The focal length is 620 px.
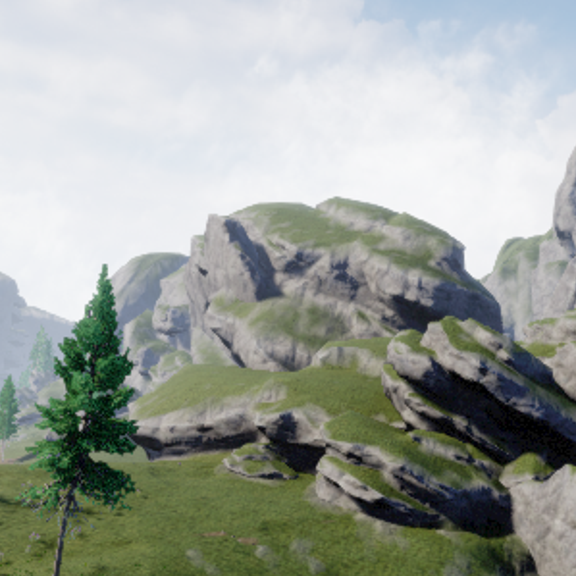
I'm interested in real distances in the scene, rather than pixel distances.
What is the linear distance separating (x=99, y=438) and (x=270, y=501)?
70.1ft

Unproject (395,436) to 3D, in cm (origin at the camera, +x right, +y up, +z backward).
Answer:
(898, -1250, -5027)

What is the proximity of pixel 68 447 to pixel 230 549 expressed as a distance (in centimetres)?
1463

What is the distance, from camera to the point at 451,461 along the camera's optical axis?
48.4m

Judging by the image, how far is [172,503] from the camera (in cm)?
4424

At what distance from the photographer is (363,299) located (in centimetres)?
7892

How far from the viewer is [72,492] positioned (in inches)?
1144

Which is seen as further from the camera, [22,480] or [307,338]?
[307,338]

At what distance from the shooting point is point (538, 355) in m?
60.7

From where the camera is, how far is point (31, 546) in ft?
118

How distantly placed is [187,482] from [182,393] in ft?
51.9

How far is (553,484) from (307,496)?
1882 cm

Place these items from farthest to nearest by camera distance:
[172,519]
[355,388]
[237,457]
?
1. [355,388]
2. [237,457]
3. [172,519]

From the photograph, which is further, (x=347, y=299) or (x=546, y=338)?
(x=347, y=299)

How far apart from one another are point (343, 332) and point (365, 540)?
120 feet

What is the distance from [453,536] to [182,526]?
19429mm

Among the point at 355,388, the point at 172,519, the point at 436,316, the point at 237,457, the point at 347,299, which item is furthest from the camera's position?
the point at 347,299

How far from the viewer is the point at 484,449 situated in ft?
166

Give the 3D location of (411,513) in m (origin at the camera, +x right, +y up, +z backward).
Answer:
(9.17, -16.87, -44.74)

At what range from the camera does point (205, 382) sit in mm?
65037

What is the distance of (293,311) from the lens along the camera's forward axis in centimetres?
7931

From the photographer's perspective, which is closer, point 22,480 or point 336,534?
point 336,534

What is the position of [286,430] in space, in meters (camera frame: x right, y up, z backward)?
(-0.08, -13.34, -56.03)
